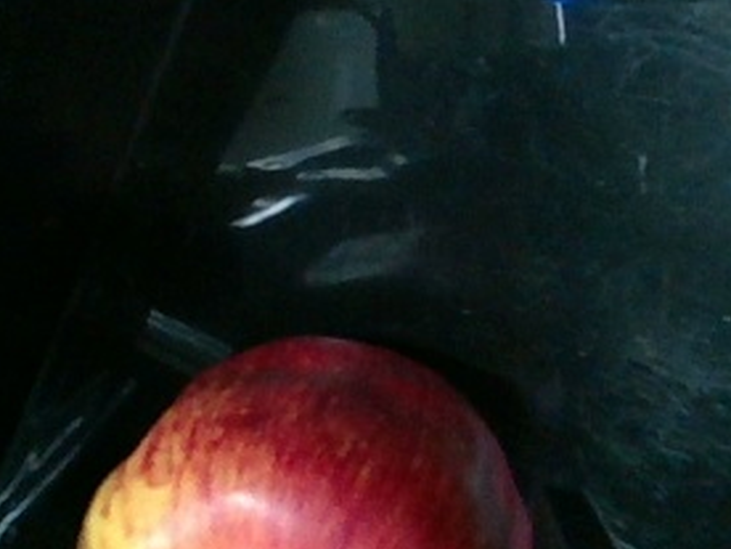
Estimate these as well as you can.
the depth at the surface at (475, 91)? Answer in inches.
Maybe 7.0 in.
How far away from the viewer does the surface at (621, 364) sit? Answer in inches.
Looks like 7.4 in.
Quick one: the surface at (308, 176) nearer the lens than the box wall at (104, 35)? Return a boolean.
false
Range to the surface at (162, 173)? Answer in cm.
Depth: 19.4 cm.
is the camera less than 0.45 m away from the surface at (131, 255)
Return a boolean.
true
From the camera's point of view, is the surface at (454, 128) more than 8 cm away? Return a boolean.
true
